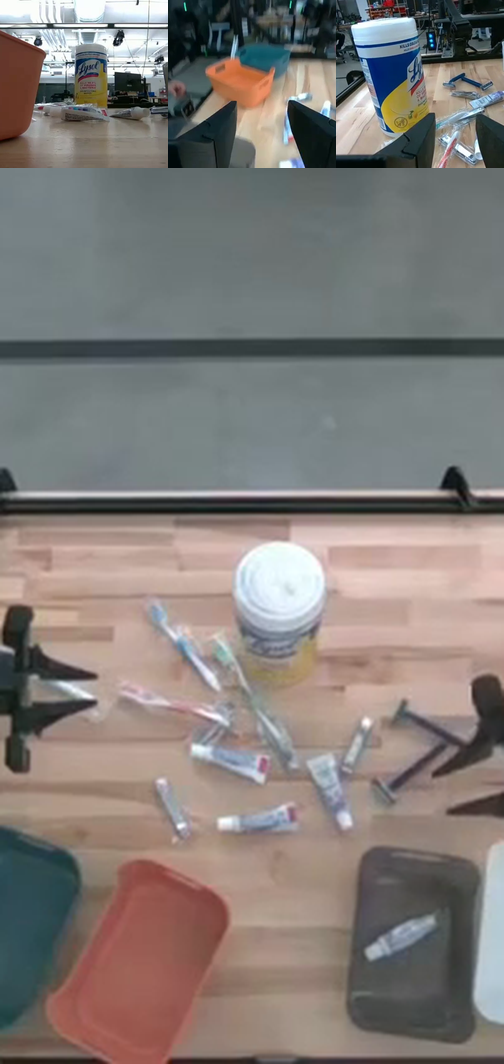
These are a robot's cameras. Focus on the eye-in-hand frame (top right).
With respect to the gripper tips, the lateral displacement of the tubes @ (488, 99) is 8.1 cm to the right.
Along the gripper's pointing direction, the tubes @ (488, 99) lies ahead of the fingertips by 20.0 cm.
